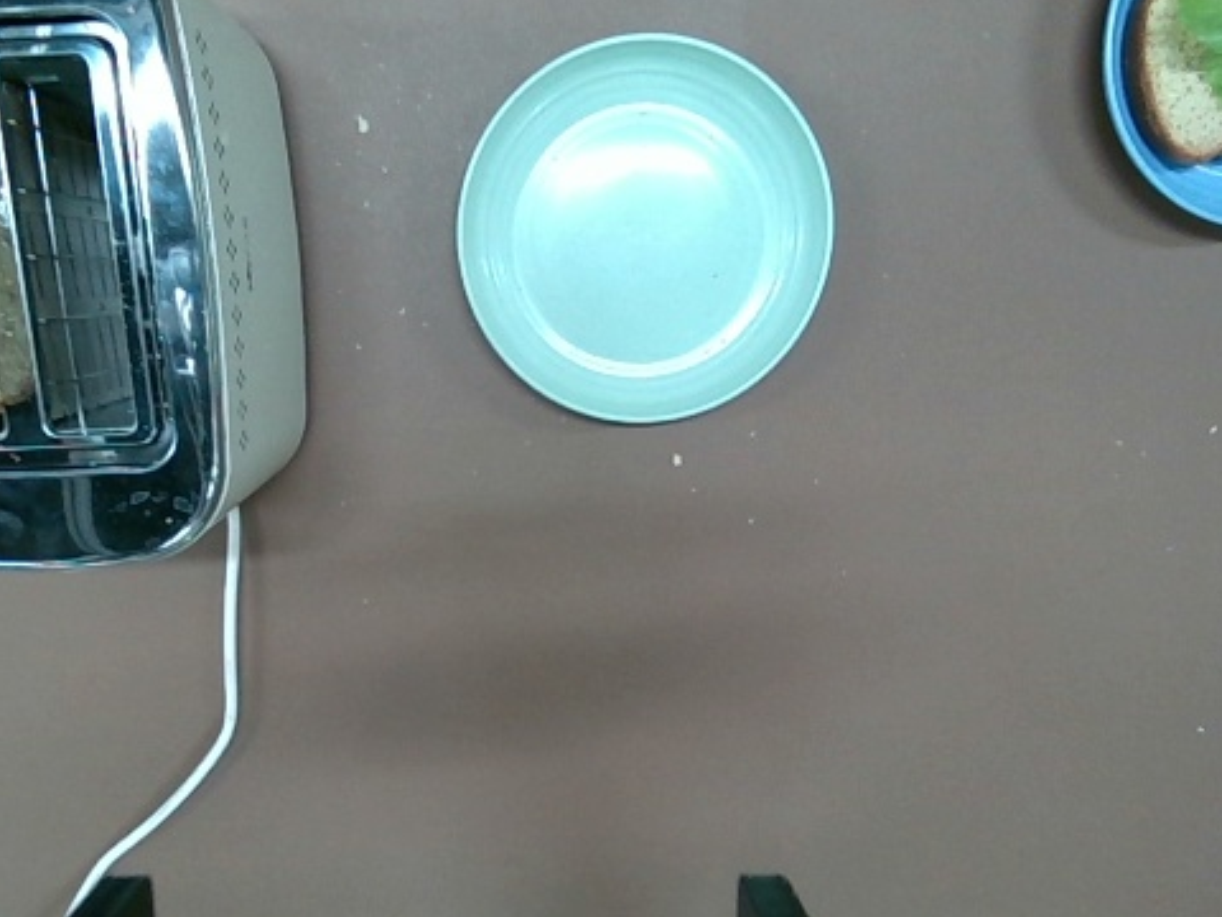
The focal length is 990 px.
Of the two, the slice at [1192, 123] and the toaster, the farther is the slice.
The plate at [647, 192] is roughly 7.8 in across.
